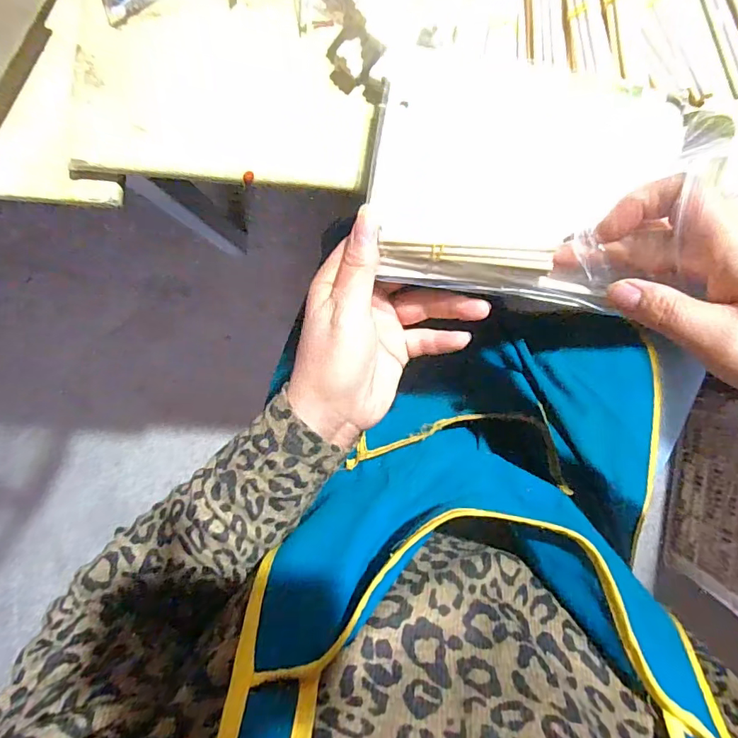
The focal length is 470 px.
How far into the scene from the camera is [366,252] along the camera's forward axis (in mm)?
271

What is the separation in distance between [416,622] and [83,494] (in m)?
1.092

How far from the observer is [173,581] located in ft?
1.008

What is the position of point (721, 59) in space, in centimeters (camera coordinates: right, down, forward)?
(25.3, -22.2, 30.2)

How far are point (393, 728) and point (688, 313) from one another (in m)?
0.219

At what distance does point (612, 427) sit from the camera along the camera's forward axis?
0.472 meters

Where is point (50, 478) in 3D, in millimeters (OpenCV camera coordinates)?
(-684, 228, 1115)

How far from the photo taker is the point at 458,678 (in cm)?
21.8

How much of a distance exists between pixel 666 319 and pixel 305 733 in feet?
0.769

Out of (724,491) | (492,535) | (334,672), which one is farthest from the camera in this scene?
(724,491)

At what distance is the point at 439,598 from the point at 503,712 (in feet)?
0.181

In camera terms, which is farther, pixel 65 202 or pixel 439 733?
pixel 65 202

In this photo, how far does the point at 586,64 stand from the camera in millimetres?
293

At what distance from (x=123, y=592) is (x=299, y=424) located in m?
0.145

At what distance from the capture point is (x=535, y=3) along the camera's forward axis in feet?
0.943

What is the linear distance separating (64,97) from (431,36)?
0.260 meters

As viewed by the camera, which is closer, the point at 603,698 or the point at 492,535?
the point at 603,698

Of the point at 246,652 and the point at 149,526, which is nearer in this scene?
the point at 246,652

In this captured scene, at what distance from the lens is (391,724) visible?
0.196 metres

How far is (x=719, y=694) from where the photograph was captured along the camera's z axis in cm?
24.8

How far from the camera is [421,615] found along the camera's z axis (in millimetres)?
239

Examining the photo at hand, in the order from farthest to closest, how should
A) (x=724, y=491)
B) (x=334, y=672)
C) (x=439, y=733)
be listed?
1. (x=724, y=491)
2. (x=334, y=672)
3. (x=439, y=733)

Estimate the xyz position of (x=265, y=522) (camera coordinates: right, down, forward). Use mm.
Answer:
(-63, 94, 315)
